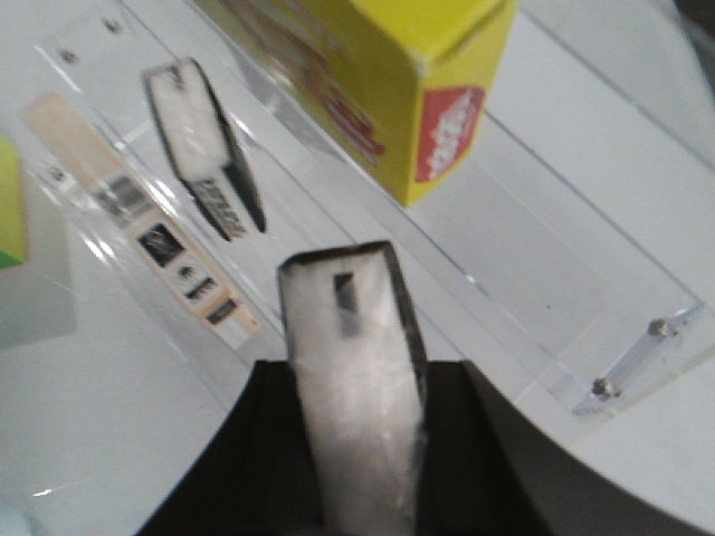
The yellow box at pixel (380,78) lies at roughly 6 inches from the camera.
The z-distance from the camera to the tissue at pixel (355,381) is 4 inches.
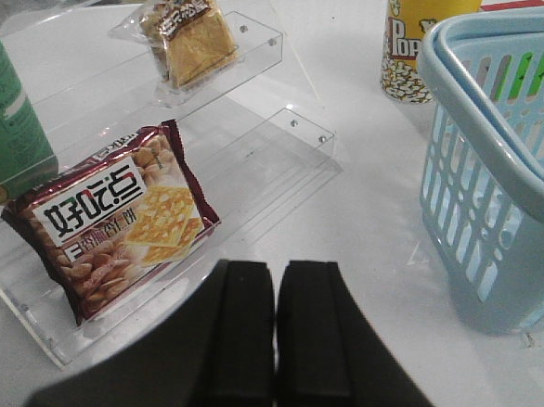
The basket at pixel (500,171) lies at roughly 10 inches from the camera.
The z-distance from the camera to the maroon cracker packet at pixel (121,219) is 14 inches.
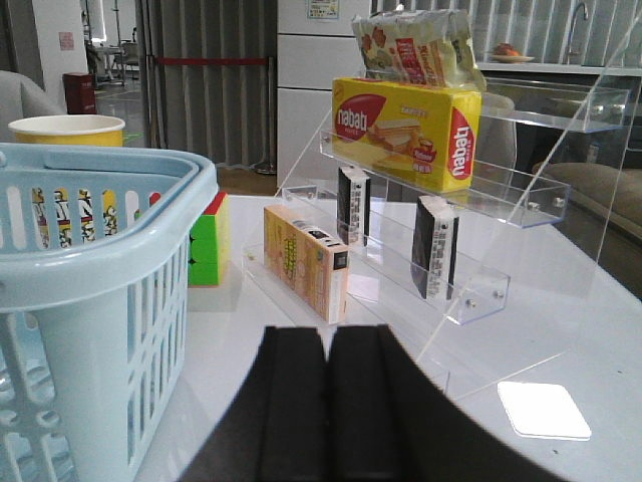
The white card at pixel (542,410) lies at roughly 16 inches from the camera.
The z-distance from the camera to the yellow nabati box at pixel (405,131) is 19 inches.
